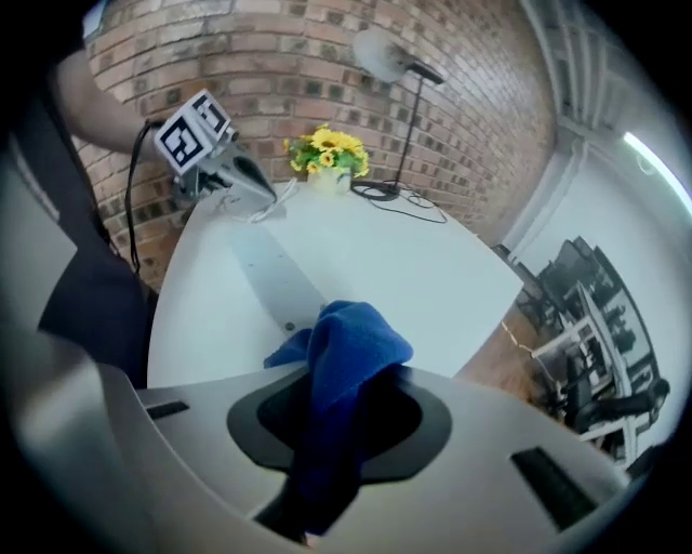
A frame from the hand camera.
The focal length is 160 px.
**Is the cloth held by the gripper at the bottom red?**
No, the cloth is blue.

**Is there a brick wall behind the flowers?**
Yes, a brick wall rises behind the flowers.

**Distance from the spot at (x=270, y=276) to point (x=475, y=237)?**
62.2 centimeters.

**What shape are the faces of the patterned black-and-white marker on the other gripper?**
Square

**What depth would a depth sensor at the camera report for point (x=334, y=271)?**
24.0 centimeters.

